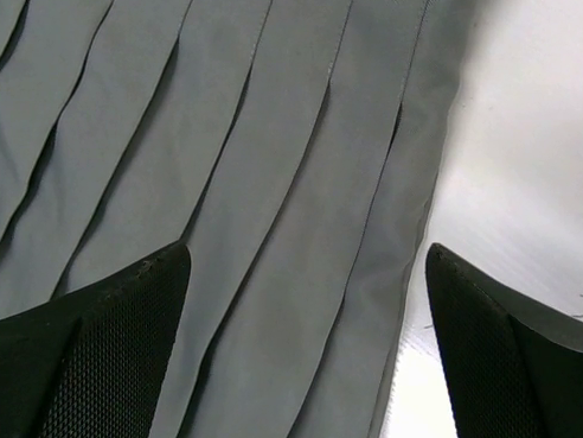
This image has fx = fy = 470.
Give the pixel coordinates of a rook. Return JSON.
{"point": null}

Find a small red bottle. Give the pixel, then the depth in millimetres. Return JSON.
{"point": null, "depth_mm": null}

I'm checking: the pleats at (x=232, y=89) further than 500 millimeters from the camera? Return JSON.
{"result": false}

